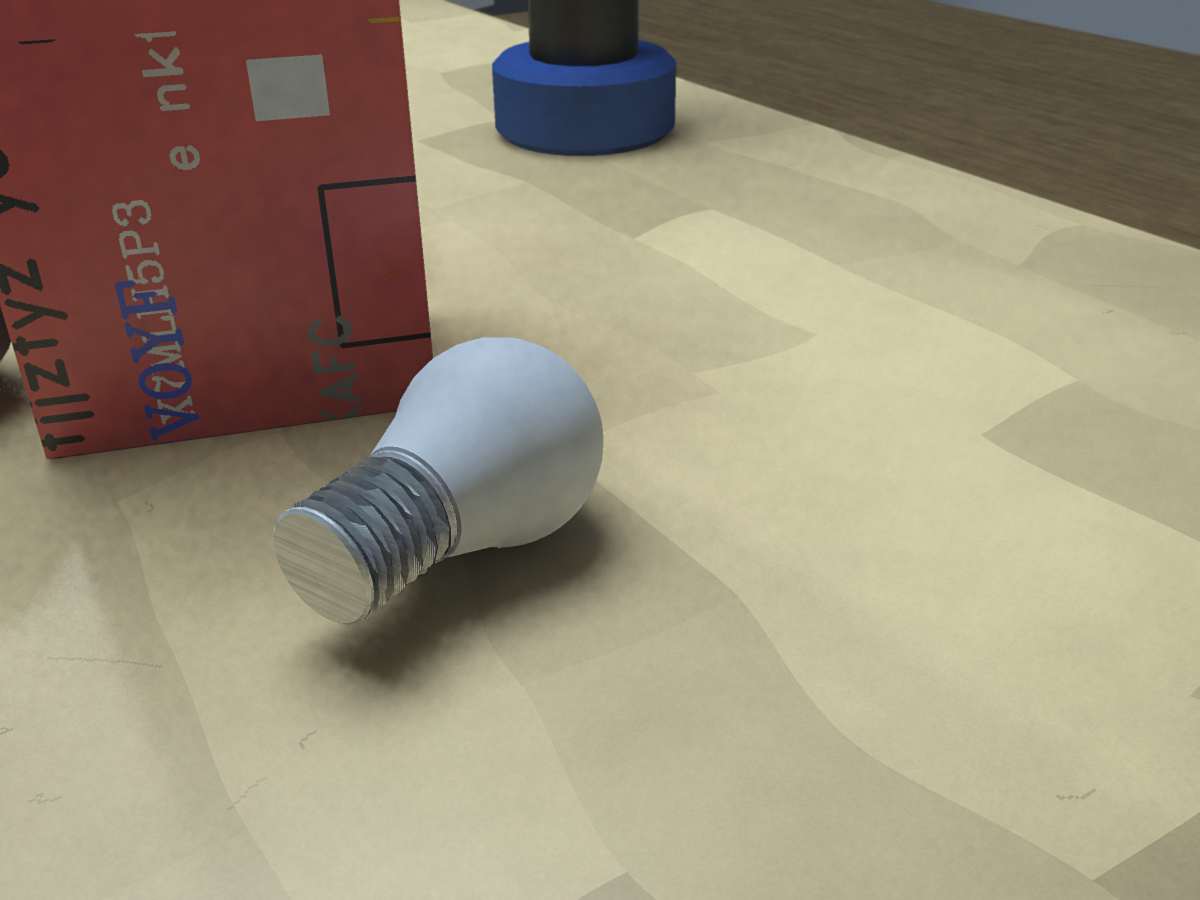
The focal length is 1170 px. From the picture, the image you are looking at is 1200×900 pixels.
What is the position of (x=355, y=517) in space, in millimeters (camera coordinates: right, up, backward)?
(-45, -12, -215)

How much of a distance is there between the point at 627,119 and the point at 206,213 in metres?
0.264

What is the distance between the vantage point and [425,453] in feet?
0.755

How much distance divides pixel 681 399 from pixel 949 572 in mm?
95

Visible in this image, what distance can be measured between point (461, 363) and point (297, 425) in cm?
8.7

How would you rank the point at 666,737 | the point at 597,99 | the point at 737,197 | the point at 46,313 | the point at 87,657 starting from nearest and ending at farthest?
the point at 666,737
the point at 87,657
the point at 46,313
the point at 737,197
the point at 597,99

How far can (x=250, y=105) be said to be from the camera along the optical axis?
0.268 meters

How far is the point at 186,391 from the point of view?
0.299m

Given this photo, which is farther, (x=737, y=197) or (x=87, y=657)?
(x=737, y=197)

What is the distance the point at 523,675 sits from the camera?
228 mm

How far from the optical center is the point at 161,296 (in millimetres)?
285

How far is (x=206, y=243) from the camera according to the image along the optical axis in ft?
0.923

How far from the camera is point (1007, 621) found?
0.240m

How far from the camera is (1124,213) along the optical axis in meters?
2.928

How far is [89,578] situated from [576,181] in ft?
0.934

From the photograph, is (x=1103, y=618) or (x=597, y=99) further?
(x=597, y=99)

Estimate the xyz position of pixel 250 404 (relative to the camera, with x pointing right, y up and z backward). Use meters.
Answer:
(-0.091, 0.012, -0.305)

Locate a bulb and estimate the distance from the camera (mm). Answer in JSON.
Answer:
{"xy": [448, 477], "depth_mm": 229}
